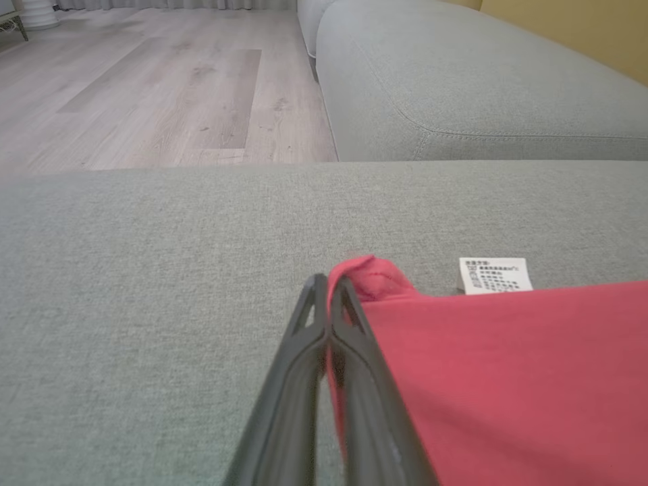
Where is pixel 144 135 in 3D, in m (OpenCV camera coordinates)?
(-0.596, -0.359, 1.108)

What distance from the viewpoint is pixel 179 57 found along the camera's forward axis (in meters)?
1.780

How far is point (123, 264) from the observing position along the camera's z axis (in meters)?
0.186

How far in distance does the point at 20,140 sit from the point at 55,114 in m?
0.209

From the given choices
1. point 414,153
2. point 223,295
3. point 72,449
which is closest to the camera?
point 72,449

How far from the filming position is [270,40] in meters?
2.092

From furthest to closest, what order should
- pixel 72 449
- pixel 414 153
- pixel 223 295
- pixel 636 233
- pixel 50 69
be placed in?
pixel 50 69
pixel 414 153
pixel 636 233
pixel 223 295
pixel 72 449

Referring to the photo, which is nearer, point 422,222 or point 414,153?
point 422,222

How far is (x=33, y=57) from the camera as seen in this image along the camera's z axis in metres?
1.723

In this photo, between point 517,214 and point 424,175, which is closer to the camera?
point 517,214

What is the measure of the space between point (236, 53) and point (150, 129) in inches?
38.12

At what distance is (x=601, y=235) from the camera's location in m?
0.206

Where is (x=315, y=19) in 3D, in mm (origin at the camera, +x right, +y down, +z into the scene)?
(-35, -946, 1420)

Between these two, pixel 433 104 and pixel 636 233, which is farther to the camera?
pixel 433 104

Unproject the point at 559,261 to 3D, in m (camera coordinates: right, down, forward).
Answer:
(0.136, 0.011, 0.188)

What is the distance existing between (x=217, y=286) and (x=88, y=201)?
144mm

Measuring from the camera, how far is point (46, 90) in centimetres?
138.2

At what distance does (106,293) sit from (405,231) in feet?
0.563

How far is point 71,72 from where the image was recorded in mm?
1557

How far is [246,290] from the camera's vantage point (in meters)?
0.171

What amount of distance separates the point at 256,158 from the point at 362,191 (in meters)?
0.841

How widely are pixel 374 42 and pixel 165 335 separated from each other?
75.6cm

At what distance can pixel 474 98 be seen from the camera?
0.475m
